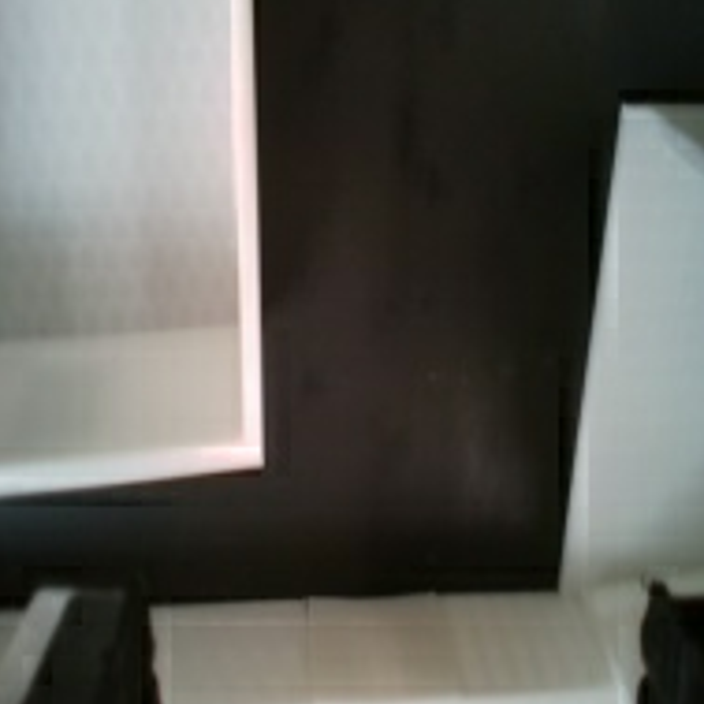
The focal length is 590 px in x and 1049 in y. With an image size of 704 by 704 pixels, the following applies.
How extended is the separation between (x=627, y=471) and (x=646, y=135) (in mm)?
75

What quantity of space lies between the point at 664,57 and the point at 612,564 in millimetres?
114

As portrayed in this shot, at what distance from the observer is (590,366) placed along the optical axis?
0.214m

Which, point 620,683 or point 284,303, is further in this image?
point 620,683

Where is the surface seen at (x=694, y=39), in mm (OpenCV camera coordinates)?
(110, -57, 187)

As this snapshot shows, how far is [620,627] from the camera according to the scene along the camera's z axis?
9.22 inches

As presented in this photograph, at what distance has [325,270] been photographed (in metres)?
0.189

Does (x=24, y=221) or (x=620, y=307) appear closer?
(x=24, y=221)

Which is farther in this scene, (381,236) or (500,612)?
(500,612)

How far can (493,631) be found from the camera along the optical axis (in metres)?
0.229

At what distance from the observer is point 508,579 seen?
234 mm

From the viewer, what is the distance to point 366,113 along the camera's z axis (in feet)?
0.583

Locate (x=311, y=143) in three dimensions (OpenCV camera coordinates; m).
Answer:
(-0.012, -0.036, 0.178)

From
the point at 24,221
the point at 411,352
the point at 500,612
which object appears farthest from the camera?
the point at 500,612

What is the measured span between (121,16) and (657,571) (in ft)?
0.757

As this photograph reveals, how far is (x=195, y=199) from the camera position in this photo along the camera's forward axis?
17.6 centimetres

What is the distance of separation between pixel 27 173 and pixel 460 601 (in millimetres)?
171

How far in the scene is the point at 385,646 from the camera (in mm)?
216

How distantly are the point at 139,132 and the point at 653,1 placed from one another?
0.518 feet

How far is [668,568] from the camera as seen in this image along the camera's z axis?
244 mm

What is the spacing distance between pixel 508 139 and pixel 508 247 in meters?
0.021

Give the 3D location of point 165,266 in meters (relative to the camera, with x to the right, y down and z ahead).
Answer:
(-0.057, -0.015, 0.180)

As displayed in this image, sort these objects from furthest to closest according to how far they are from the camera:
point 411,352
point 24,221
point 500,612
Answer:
point 500,612
point 411,352
point 24,221
